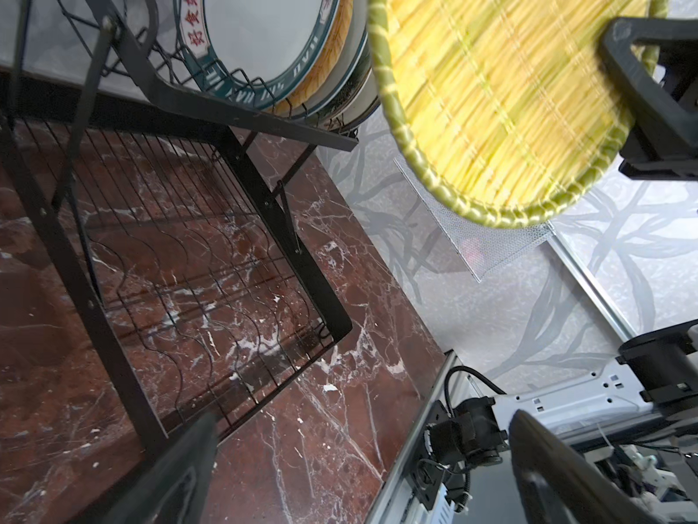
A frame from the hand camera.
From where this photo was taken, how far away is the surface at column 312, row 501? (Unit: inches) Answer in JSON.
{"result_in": 14.2}
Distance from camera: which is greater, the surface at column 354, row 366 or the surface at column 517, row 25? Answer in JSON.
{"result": "surface at column 354, row 366"}
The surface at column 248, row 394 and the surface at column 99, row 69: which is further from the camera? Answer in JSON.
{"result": "surface at column 248, row 394"}
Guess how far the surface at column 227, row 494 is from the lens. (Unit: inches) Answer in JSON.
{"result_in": 12.2}
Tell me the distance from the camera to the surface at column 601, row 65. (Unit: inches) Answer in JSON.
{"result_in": 6.4}
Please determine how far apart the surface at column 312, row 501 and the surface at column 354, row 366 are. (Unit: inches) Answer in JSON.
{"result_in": 7.9}
